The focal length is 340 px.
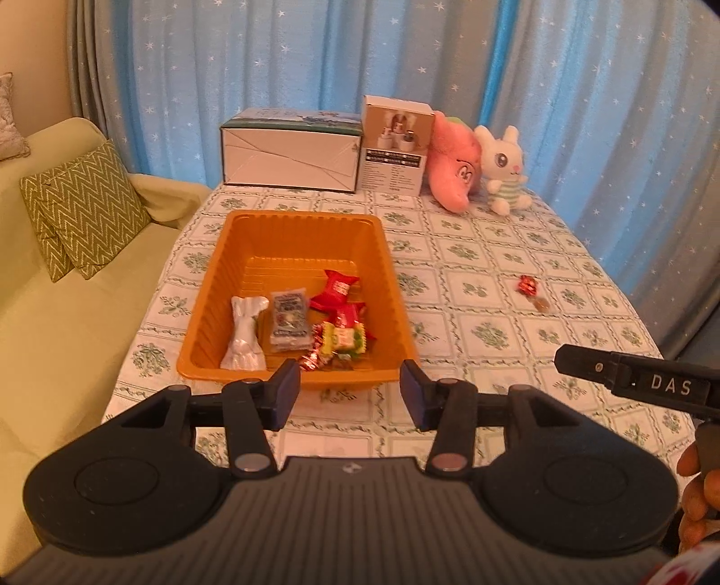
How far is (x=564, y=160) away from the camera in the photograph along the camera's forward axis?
31.72 inches

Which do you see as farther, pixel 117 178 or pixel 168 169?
pixel 168 169

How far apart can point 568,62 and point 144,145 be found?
1.50 metres

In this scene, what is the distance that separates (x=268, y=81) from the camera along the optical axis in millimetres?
842

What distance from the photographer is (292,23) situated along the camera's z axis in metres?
0.72

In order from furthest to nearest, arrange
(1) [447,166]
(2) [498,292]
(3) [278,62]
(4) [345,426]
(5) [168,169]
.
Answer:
(5) [168,169]
(3) [278,62]
(1) [447,166]
(2) [498,292]
(4) [345,426]

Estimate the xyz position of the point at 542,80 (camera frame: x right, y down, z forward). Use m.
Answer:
(0.488, -0.520, 0.640)

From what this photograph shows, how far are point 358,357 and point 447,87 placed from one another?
2.359 ft

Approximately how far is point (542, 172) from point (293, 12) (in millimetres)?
855

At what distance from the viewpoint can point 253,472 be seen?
0.06 metres

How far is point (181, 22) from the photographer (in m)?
0.76

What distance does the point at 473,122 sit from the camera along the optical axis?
758 millimetres

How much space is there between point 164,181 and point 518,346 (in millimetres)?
1189

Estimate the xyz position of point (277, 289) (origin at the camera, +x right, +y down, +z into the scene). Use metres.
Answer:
(-0.097, 0.007, 0.439)

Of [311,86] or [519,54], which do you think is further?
[311,86]

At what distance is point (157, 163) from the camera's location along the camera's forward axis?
1.13 meters

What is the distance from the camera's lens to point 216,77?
872 mm

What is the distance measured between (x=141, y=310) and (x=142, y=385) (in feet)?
2.05

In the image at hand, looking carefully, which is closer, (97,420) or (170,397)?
(170,397)

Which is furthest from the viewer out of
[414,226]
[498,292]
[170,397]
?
[414,226]

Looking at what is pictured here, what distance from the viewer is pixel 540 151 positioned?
79.4 centimetres

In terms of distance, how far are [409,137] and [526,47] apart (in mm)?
442

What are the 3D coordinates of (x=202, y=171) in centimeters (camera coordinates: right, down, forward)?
(-56.1, -42.6, 113.4)
